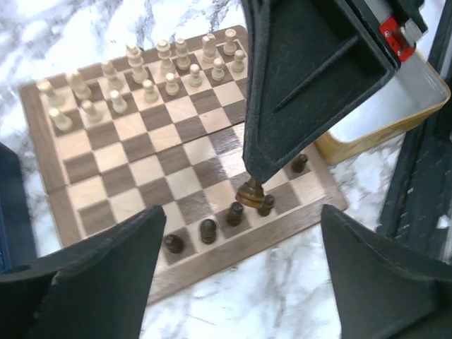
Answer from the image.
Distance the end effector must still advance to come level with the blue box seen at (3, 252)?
3.3 centimeters or so.
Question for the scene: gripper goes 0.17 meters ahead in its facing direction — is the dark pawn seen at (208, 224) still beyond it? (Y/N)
N.
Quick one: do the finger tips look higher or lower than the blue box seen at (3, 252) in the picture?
The finger tips are higher in the picture.
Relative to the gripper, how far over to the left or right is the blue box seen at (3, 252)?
Something like 20.7 centimeters to the left.
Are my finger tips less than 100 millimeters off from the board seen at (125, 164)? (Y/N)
N.
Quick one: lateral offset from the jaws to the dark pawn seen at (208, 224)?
I'd say 3.8 centimeters to the left.
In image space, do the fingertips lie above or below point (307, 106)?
In the 2D image, the fingertips are below point (307, 106).
